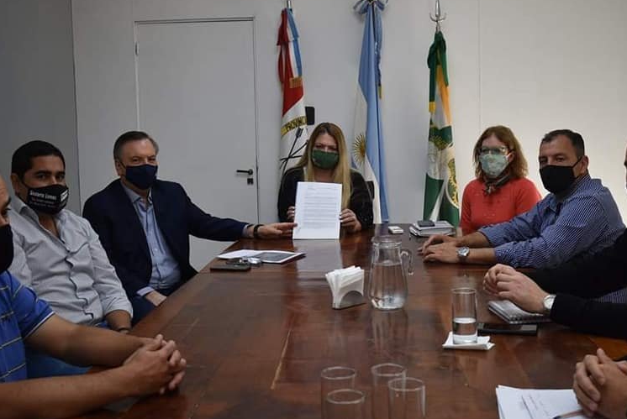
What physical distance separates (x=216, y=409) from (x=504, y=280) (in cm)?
99

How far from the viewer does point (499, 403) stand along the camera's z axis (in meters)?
1.40

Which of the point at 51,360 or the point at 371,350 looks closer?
the point at 371,350

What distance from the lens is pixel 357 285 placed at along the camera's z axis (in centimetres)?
228

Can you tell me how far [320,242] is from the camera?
3612mm

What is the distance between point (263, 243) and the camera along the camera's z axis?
367 centimetres

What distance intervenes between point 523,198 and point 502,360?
7.98 feet

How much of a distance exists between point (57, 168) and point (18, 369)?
1.14m

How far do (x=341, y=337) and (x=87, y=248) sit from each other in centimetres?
137

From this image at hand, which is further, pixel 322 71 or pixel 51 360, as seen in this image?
pixel 322 71

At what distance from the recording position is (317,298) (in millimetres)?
2389

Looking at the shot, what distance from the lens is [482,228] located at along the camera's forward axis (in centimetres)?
343

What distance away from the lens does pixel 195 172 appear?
5.75 metres

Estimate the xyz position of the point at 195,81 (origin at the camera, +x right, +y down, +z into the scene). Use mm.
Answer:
(-955, -1035, 5684)

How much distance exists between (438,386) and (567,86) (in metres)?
4.46

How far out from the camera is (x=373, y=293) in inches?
86.0

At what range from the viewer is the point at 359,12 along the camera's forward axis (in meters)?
5.42

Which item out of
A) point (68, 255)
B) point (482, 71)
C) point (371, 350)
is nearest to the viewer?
point (371, 350)

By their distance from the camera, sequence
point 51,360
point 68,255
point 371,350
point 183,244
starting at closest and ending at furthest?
point 371,350 → point 51,360 → point 68,255 → point 183,244

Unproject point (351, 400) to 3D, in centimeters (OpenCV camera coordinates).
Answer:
(7, 33, 123)

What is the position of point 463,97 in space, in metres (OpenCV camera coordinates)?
(1.19, -0.88, 5.49)

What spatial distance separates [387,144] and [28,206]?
11.1ft
